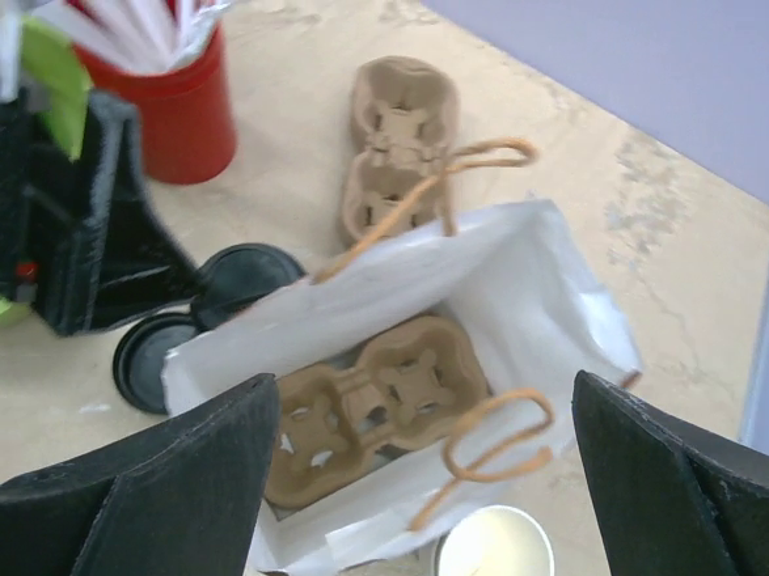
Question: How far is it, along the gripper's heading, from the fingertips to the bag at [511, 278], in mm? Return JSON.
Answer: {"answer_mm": 170}

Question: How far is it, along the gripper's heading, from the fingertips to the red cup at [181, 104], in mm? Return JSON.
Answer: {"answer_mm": 305}

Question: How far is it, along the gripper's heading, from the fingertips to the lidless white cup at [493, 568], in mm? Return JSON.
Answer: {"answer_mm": 37}

